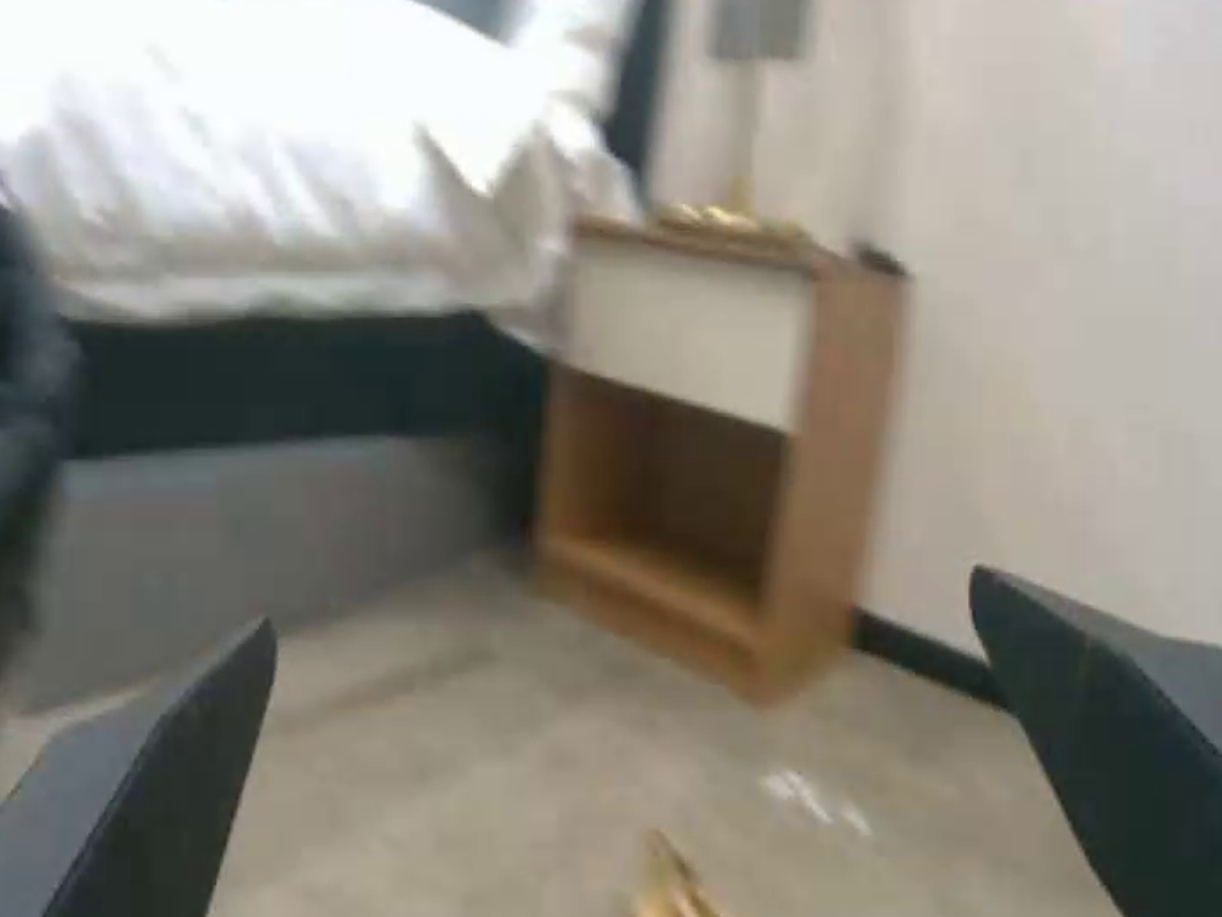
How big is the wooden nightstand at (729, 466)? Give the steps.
Actual span ≈ 48.9 cm
Edge pixels: (546, 437), (874, 489)
Span in pixels = √((874 − 546)² + (489 − 437)²) = 332 px
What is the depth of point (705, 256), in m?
1.12
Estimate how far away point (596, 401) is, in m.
1.37
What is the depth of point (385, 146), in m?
1.01
